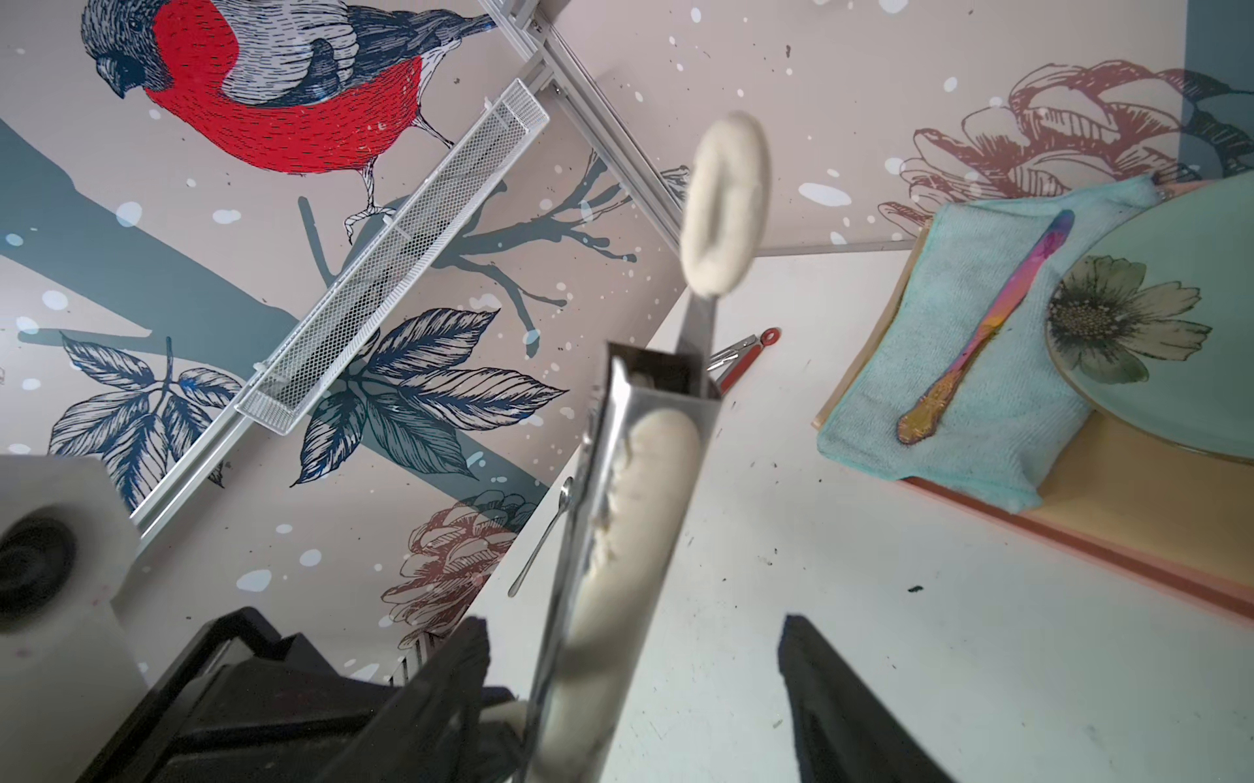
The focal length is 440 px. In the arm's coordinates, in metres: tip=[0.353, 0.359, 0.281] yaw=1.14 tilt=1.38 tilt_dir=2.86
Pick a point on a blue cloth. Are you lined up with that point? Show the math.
Blue cloth: pixel (1016, 412)
Spot straight below the gripper: (631, 637)
Offset right in the image ~ 0.144 m
Offset up in the image ~ 0.183 m
Image right, in the arm's axes = (cos(yaw), sin(yaw)) = (cos(1.14), sin(1.14)) = (0.418, 0.909)
Image up, in the arm's axes = (-sin(yaw), cos(yaw)) = (-0.909, 0.418)
Move = offset right * image right + offset up * image up = 0.144 * (0.418, 0.909) + 0.183 * (-0.909, 0.418) = (-0.106, 0.207) m
New position = tip + move = (0.353, 0.359) + (-0.106, 0.207) = (0.247, 0.566) m
Distance to move = sqrt((-0.106)**2 + 0.207**2) = 0.233 m
Lined up (within 0.02 m)? 0.233 >= 0.02, so no
